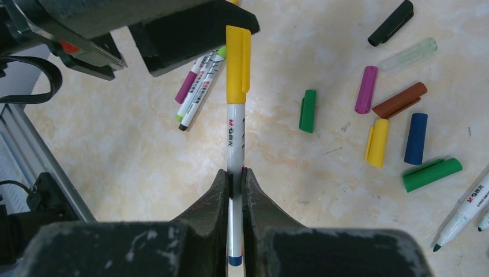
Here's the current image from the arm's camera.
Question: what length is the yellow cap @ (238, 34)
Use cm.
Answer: 3.9

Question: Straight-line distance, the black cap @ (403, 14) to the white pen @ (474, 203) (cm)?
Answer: 16.1

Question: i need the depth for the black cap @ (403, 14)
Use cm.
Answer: 21.1

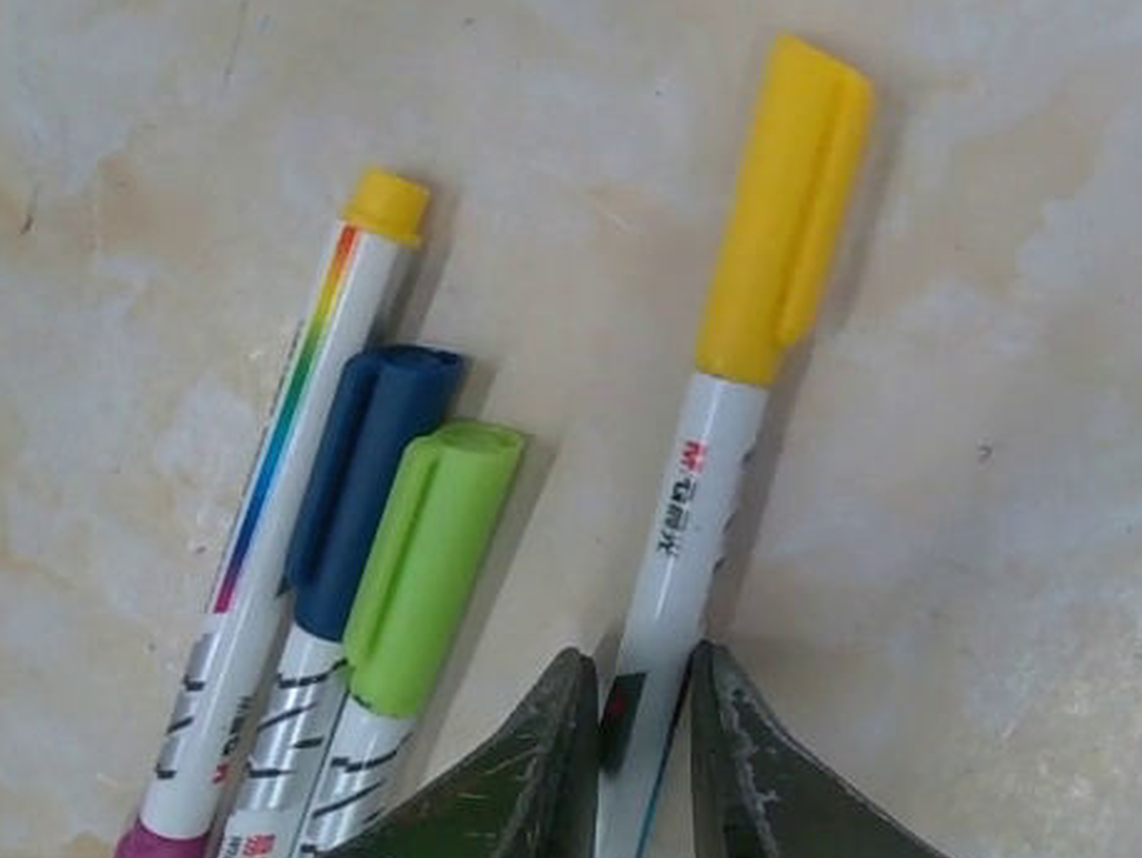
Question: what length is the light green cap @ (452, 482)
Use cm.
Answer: 4.1

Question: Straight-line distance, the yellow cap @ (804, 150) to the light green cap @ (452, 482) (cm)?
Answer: 6.0

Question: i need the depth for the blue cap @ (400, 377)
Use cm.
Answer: 13.8

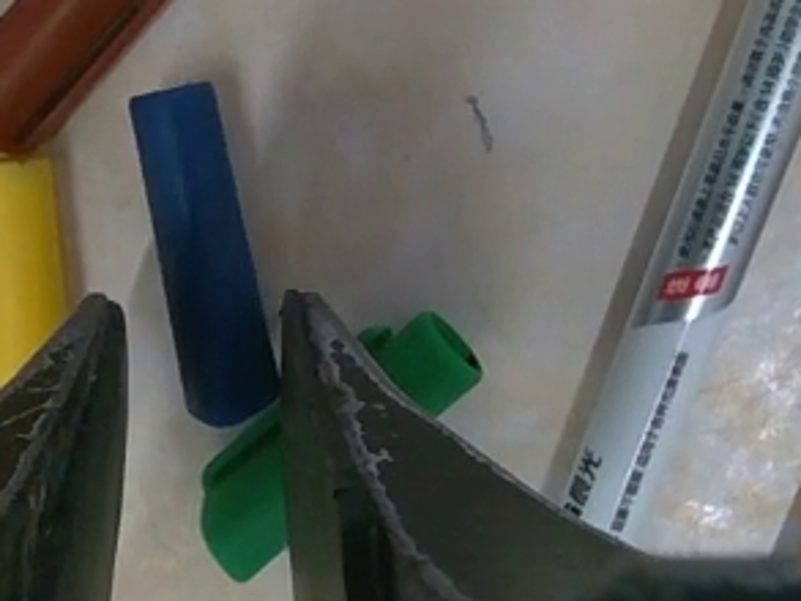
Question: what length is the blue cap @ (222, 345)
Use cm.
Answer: 4.3

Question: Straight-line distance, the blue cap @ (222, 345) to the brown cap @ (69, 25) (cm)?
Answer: 4.5

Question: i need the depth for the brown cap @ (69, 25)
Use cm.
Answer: 14.9

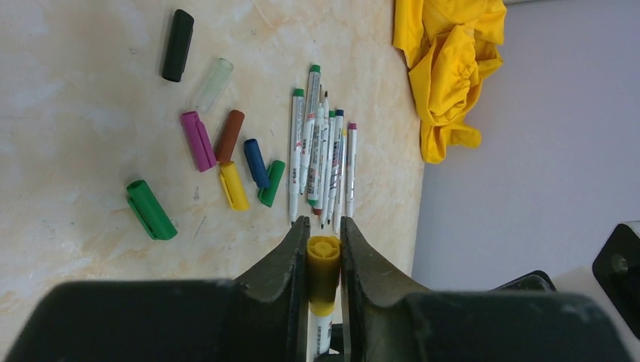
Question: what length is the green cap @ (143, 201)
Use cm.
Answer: 4.1

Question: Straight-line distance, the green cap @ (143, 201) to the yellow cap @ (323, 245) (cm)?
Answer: 13.0

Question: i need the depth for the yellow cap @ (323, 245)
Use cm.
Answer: 11.7

